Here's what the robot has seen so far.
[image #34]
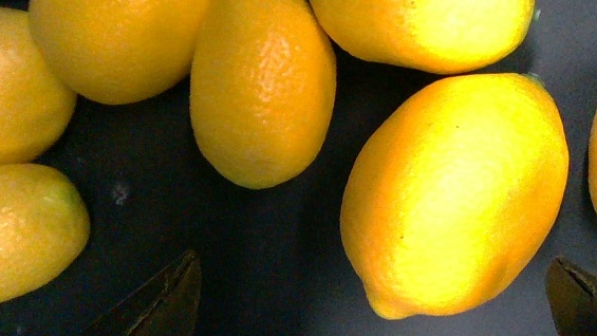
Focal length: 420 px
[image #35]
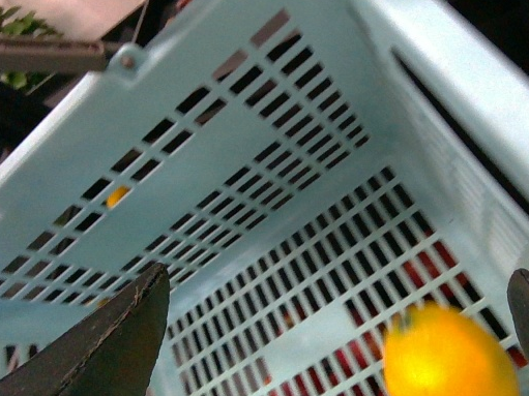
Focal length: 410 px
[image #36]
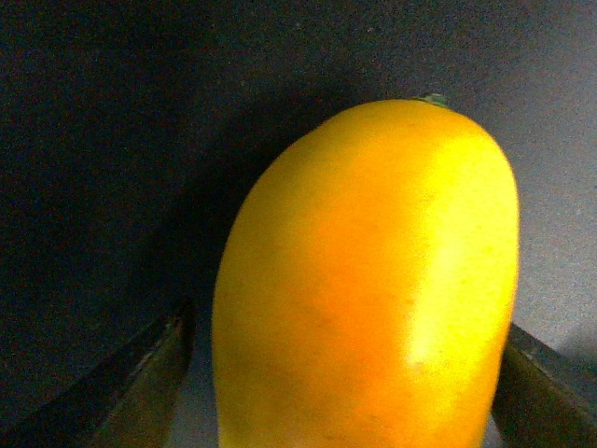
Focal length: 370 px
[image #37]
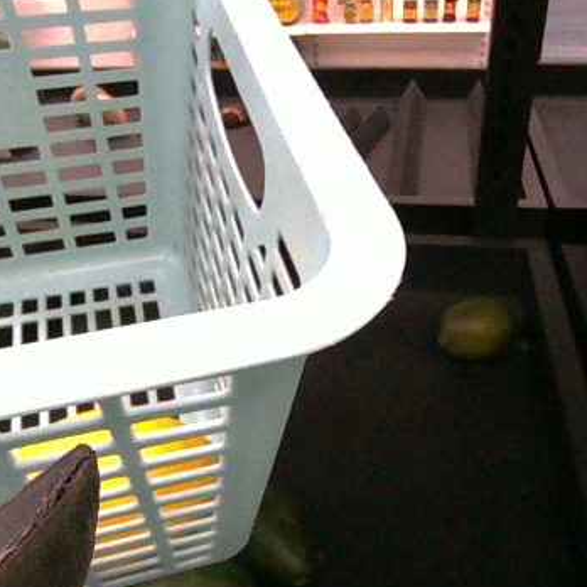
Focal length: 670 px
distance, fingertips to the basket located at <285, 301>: 58 millimeters
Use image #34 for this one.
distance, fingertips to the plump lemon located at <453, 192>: 34 millimeters
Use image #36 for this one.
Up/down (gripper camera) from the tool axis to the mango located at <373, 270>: up
